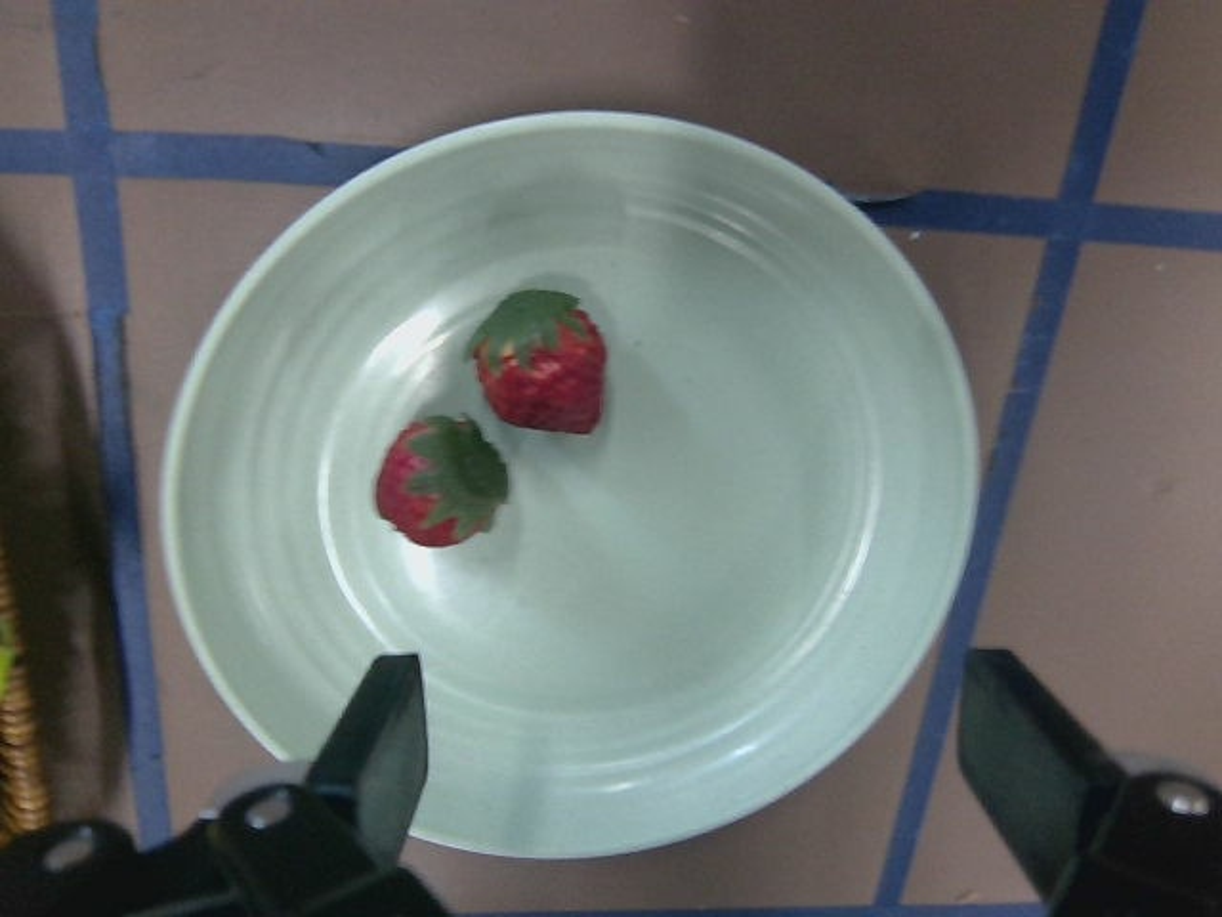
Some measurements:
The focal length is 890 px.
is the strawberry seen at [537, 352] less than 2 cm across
No

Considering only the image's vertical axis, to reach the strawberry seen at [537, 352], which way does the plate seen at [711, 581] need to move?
up

